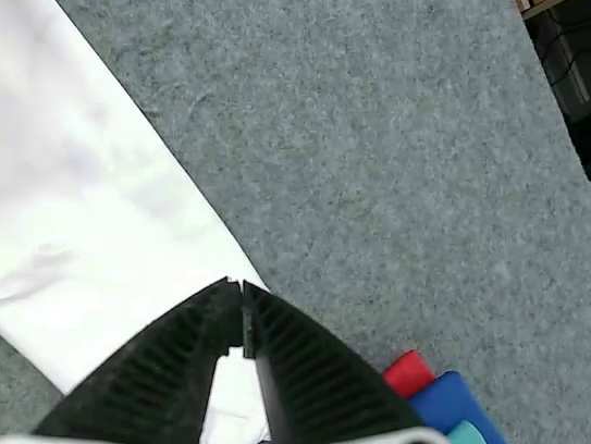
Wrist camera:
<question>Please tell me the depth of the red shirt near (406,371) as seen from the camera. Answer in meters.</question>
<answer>0.318 m</answer>
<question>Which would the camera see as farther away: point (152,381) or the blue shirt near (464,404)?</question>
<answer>The blue shirt near (464,404)</answer>
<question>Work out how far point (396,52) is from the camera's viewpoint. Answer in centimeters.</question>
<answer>34.0 cm</answer>
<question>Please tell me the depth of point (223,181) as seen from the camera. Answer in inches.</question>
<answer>11.5 in</answer>
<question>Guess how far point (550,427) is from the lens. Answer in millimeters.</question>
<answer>384 mm</answer>
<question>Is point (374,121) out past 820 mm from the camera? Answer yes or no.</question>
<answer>No</answer>
